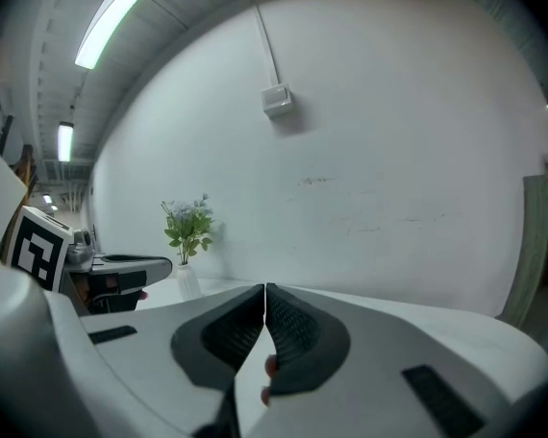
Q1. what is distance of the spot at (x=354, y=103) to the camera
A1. approximately 0.302 metres

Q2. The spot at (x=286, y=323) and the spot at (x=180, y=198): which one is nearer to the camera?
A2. the spot at (x=286, y=323)

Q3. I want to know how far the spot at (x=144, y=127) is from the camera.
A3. approximately 0.642 metres

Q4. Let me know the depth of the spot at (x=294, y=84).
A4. approximately 0.343 metres

